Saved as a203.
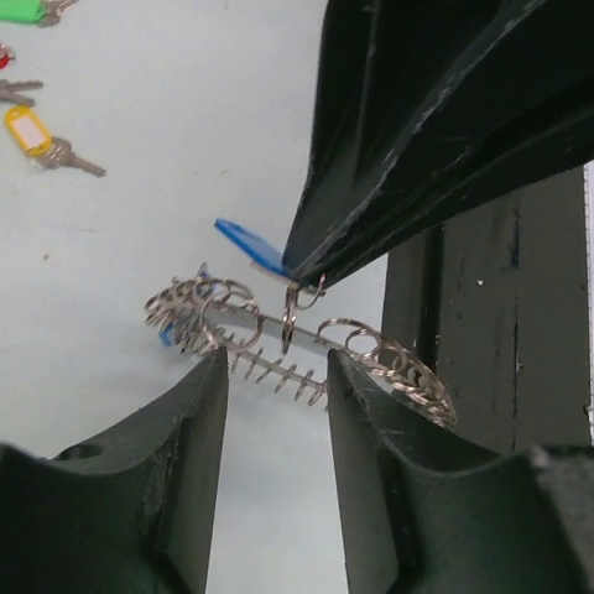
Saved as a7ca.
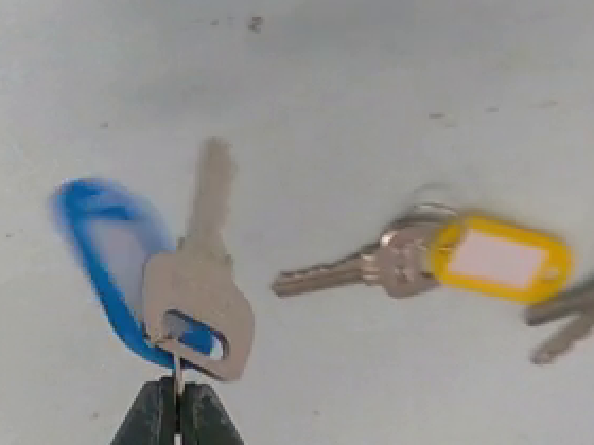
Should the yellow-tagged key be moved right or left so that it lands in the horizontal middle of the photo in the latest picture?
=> left
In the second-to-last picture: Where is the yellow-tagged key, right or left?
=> left
